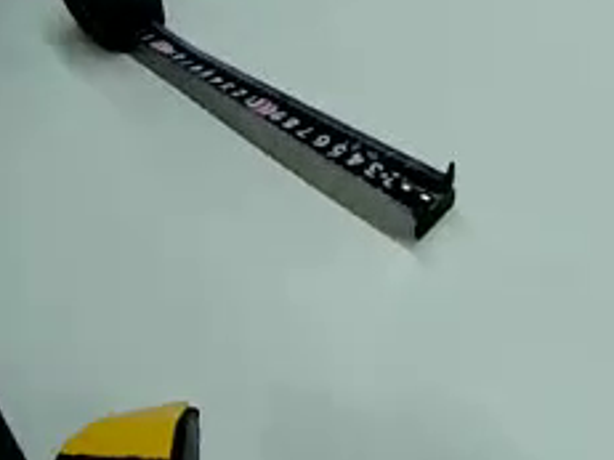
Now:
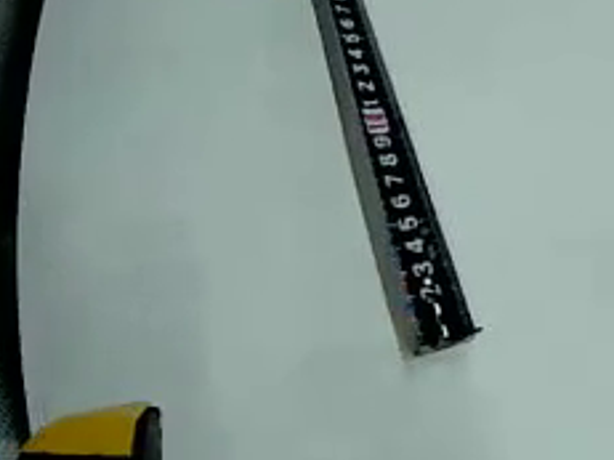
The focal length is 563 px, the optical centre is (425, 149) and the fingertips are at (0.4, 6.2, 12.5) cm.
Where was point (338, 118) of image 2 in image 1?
[230, 132]
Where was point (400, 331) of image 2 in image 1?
[382, 233]
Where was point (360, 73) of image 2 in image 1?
[229, 87]
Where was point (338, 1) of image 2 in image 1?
[180, 59]
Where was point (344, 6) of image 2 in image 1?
[187, 60]
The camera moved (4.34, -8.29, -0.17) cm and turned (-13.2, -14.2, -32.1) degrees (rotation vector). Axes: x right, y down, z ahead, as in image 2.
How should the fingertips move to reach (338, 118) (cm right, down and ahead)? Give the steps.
Match in image 1: (230, 132)
Lens distortion: small
Without the rotation = (230, 132) rotated by (13.2, 14.2, 32.1) degrees = (439, -56)
Shift in y = -56 − 118 = -174 px
Pixels from centre = -56 − 149 = -205 px
Depth = (focal length × move down − pixels from centre × move ahead) ÷ shift = (563 × (-8.29) − (-205) × (-0.17)) ÷ (-174) = (-4667.27 − 34.85) ÷ (-174) = -4702.12 ÷ (-174) = 27.0 cm
Right of the camera = (x − centre x) × depth ÷ focal length = (338 − 425) × 27.0 ÷ 563 = -4.2 cm
Down from the camera = (y − centre y) × depth ÷ focal length = (118 − 149) × 27.0 ÷ 563 = -1.5 cm
From the fingertips = (right, down, depth) − fingertips = (-4.2, -1.5, 27.0) − (0.4, 6.2, 12.5) = (-4.6, -7.7, 14.5) cm
Would the fingertips close on that exact spot? no
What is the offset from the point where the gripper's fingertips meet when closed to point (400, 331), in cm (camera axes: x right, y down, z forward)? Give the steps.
Match in image 1: (382, 233)
Lens distortion: small
Without the rotation = (382, 233) rotated by (13.2, 14.2, 32.1) degrees = (513, 112)
Shift in y = 112 − 331 = -219 px
Pixels from centre = 112 − 149 = -37 px
Depth = (focal length × move down − pixels from centre × move ahead) ÷ shift = (563 × (-8.29) − (-37) × (-0.17)) ÷ (-219) = (-4667.27 − 6.29) ÷ (-219) = -4673.56 ÷ (-219) = 21.3 cm
Right of the camera ≈ -1.0 cm
Down from the camera ≈ 7.1 cm
From the fingertips = (right, down, depth) − fingertips = (-1.0, 7.1, 21.3) − (0.4, 6.2, 12.5) = (-1.4, 0.9, 8.8) cm
Would the fingertips close on that exact spot? no
